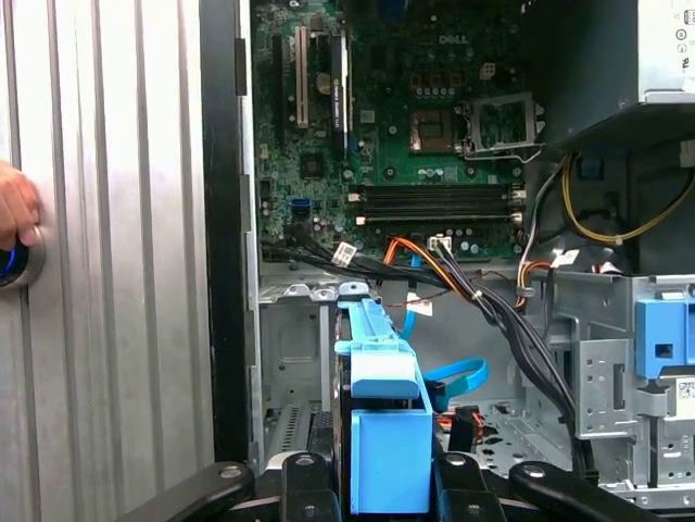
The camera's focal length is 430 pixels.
Figure out whether the point at (477, 481) or the point at (349, 61) is nearer the camera.
Answer: the point at (477, 481)
Tell me how far into the scene the point at (54, 128) sits, measured from the camera.
Answer: ~0.403 metres
How much distance separates the camera from the point at (498, 340)?
Answer: ~0.421 metres
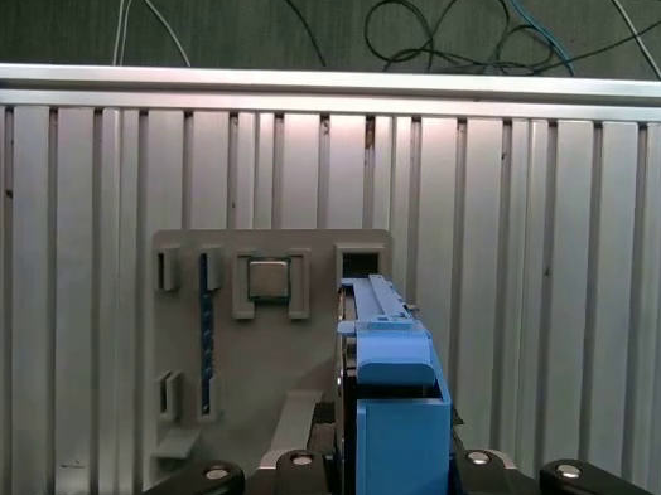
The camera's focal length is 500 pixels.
Figure out whether the grey holder tray at (251, 368) or the disk at (396, 431) is nearer the camera.
Answer: the disk
Tell me how far into the scene the ribbed metal table at (579, 304) sits, measured from the camera.
Answer: ~0.436 metres
How much distance separates the camera from the slatted desk at (579, 277)?
Answer: ~0.435 metres
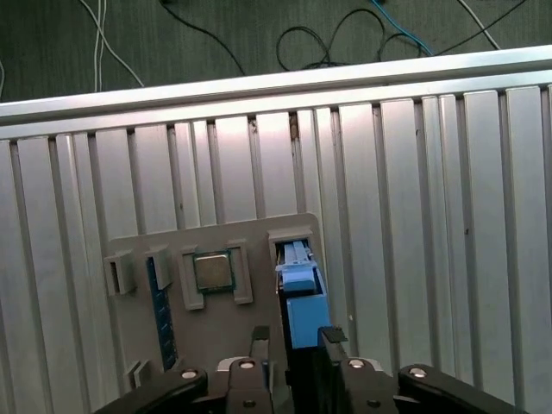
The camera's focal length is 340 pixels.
Figure out whether the grey fixture at (216, 324) or the disk at (304, 301) is nearer the camera.
Answer: the disk
Tell me how far into the scene the point at (333, 182) sits, measured from the camera.
Answer: ~0.333 metres
How much distance separates the camera from the point at (110, 222)?
Answer: ~0.340 metres
